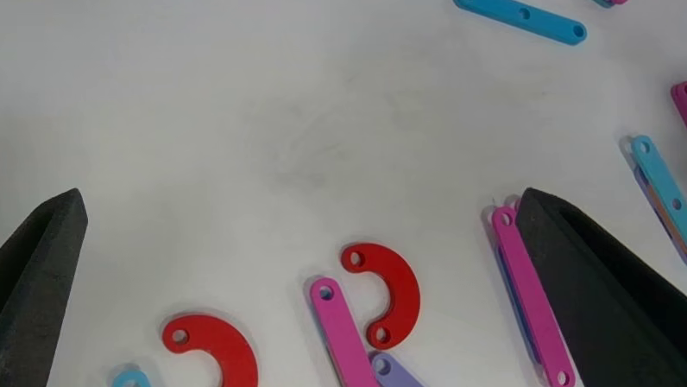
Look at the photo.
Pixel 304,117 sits 380mm from the camera.
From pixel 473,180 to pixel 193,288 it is 215mm.
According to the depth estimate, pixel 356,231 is 371mm from the camera.
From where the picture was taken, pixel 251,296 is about 333mm away.
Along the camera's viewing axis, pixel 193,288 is 320mm out.
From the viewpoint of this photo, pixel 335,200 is 372mm away.
